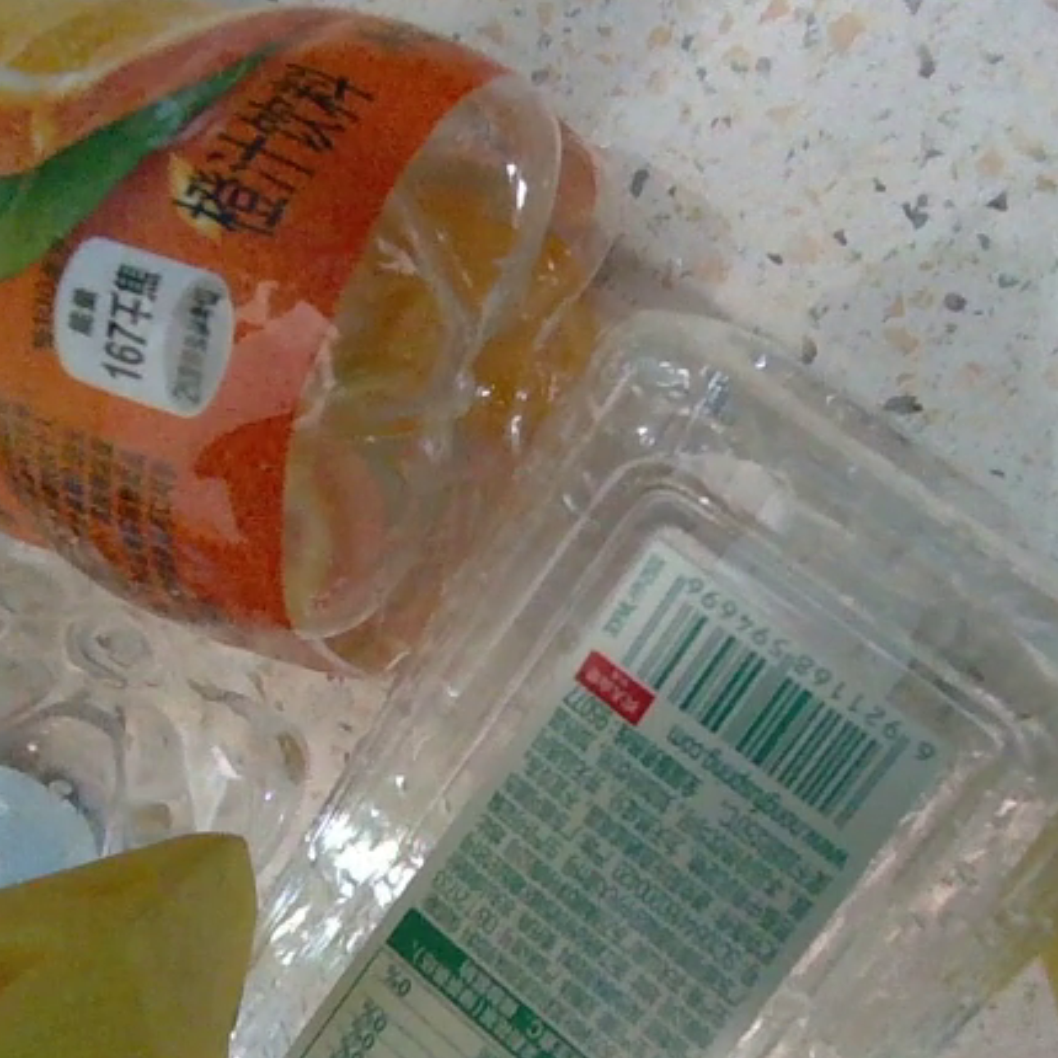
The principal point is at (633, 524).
Tell me the coordinates of the white label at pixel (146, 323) in the camera's frame of reference, where the axes are x forward, y right, z down, in meters.
(0.071, -0.036, -0.015)
Along the camera axes (x forward, y right, z down), how far is the orange juice bottle from the camera in each direction? Give signed values in meters.
(0.069, -0.030, -0.015)
